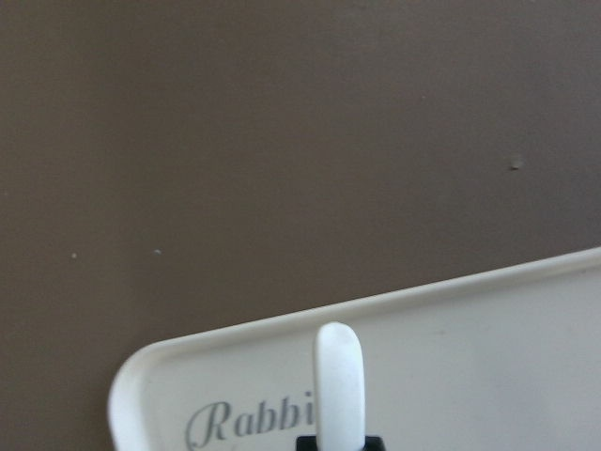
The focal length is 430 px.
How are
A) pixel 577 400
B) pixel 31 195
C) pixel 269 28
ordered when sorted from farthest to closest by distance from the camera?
pixel 31 195, pixel 269 28, pixel 577 400

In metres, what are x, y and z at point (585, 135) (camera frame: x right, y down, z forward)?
(0.122, -0.038, 0.186)

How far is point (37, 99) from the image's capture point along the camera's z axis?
0.760 ft

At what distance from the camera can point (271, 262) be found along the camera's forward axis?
208 mm

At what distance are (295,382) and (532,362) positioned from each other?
10.4cm

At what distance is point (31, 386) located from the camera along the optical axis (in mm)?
228

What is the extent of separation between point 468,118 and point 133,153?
0.163 m

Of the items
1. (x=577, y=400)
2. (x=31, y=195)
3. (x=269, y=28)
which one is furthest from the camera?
(x=31, y=195)

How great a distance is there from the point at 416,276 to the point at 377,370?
0.046m

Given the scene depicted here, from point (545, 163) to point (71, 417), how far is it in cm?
26.0

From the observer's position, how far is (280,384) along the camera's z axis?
203 millimetres

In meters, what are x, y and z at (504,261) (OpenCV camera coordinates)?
(0.089, 0.016, 0.190)

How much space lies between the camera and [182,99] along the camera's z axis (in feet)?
0.714

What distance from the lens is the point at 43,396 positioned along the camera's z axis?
8.94 inches

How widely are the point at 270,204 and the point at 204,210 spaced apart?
0.111 feet

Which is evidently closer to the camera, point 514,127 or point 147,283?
point 514,127

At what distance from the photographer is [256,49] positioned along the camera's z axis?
0.211 m

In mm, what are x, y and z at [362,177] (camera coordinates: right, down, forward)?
(28, -22, 202)

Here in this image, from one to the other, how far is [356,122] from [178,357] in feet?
0.460

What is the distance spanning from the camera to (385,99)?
0.200m

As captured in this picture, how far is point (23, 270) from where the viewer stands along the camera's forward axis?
23.1 cm

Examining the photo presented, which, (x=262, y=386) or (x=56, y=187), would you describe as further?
(x=56, y=187)
